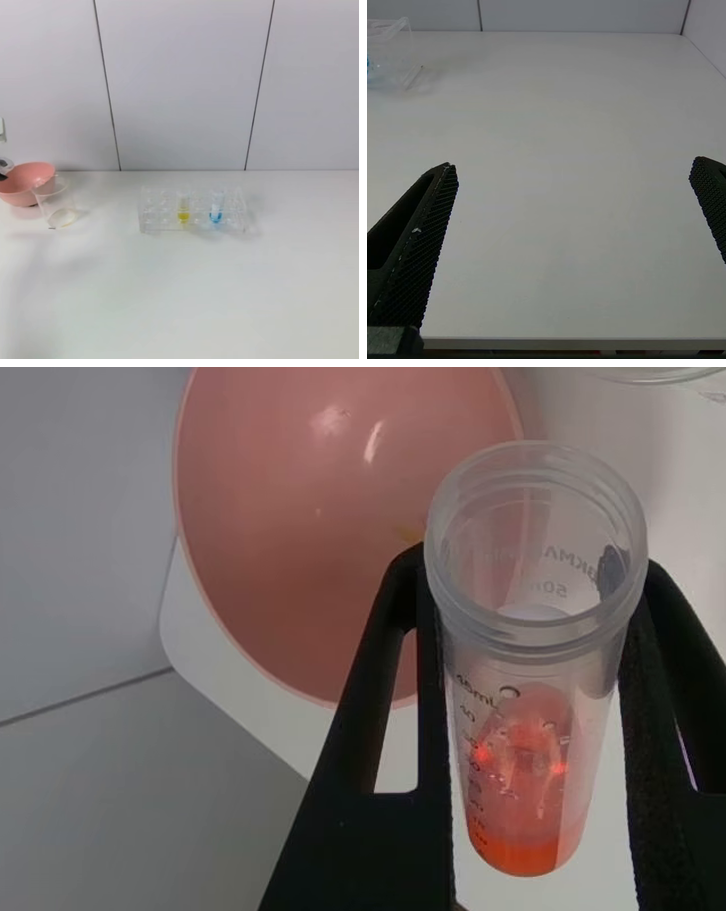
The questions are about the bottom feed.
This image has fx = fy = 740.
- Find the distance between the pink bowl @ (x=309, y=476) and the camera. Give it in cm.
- ~30.9 centimeters
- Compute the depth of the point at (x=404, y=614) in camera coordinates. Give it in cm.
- ~11.8 centimeters
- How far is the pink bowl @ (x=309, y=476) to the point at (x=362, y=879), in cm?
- ~25.5 centimeters
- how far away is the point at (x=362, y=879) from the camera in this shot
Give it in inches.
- ~2.8 inches
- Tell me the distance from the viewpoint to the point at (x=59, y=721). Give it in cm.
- ~41.0 centimeters
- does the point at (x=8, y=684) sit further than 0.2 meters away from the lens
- yes
